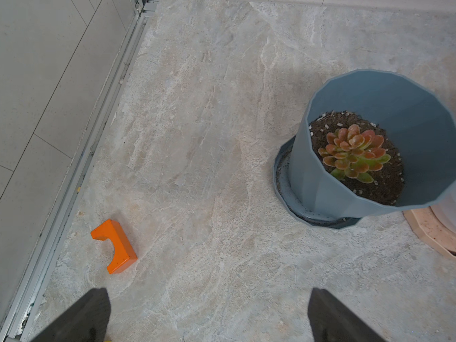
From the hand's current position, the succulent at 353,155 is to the right.
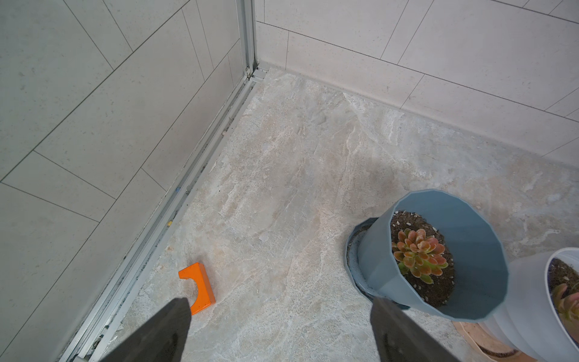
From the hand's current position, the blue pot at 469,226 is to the right.
